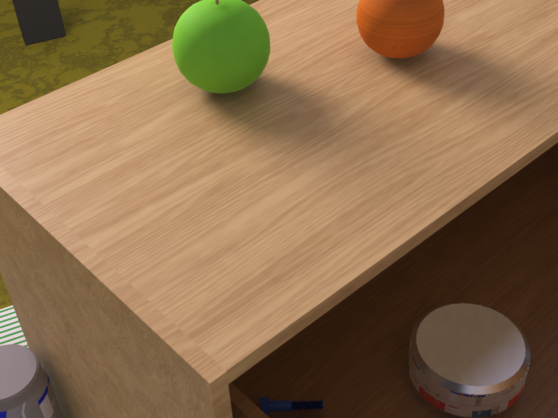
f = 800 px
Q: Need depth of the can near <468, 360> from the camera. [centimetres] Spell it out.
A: fifty-seven centimetres
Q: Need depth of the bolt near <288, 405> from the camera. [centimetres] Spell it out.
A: fifty-seven centimetres
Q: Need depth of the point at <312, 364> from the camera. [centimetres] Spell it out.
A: sixty-one centimetres
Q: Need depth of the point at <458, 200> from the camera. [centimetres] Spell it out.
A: fifty centimetres
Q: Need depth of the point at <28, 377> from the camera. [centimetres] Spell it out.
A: sixty-six centimetres
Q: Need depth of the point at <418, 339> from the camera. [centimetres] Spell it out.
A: fifty-eight centimetres
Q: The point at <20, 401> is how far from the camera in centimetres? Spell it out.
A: sixty-six centimetres
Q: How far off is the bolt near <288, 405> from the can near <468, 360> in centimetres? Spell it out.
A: thirteen centimetres
